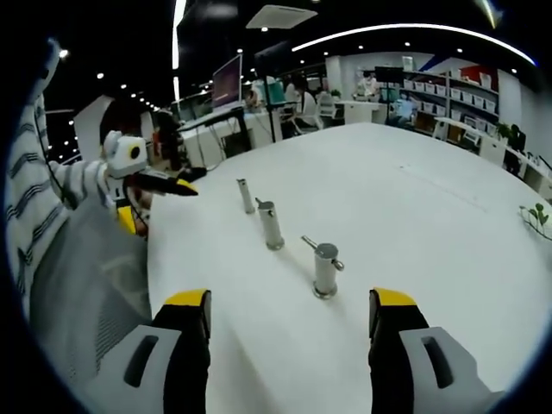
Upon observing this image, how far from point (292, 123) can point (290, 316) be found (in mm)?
2412

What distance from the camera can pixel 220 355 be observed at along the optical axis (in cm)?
12.7

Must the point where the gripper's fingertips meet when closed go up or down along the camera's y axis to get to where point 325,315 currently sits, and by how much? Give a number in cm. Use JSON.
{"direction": "down", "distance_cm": 4.2}

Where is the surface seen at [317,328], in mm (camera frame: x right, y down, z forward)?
(32, 112, 146)

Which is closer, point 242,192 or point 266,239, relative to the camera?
point 266,239

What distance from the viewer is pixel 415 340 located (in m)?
0.039

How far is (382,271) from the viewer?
0.183 meters

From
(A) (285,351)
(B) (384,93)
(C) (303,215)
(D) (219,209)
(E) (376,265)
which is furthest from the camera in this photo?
(B) (384,93)

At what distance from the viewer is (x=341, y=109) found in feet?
10.000

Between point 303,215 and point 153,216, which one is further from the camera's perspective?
point 153,216

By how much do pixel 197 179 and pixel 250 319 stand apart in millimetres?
462

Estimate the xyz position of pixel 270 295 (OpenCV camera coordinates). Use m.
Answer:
(-0.016, 0.093, 0.184)

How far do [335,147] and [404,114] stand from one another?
3849mm

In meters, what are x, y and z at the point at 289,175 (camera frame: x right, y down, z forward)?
(0.011, -0.082, 0.424)

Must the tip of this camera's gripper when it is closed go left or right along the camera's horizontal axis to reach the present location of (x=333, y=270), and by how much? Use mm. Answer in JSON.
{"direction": "right", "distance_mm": 38}

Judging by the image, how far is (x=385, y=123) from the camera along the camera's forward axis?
304.1 cm

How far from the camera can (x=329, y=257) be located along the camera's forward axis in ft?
0.456

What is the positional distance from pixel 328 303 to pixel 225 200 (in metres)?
0.290

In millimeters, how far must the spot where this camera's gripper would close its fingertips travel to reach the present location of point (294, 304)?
59

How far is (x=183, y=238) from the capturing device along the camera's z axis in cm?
28.5

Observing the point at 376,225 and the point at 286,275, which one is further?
the point at 376,225

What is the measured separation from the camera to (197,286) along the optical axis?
0.200m

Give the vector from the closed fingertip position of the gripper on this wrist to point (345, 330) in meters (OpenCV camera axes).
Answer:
(0.053, 0.051, 0.012)

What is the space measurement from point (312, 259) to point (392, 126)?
4.043m

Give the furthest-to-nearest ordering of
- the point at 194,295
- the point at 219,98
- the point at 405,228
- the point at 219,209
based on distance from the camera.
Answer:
1. the point at 219,98
2. the point at 219,209
3. the point at 405,228
4. the point at 194,295

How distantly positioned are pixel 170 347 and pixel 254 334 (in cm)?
13.0

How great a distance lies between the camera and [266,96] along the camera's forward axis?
5.487 ft
